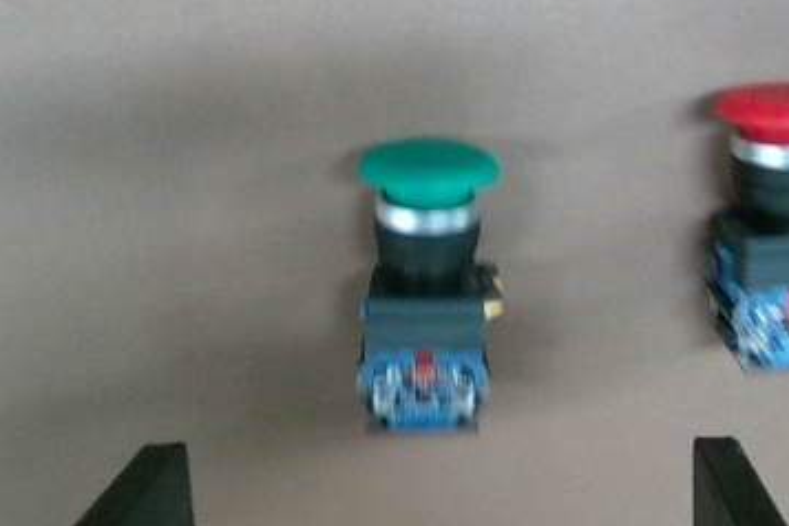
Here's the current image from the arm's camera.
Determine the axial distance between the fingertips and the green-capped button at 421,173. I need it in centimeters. approximately 6.1cm
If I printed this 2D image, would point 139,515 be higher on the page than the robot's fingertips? no
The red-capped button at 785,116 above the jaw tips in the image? yes
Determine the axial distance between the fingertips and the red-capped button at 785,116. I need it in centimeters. approximately 6.2cm
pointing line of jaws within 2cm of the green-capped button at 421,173 no
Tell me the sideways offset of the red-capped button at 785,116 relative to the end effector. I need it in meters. right by 0.085m
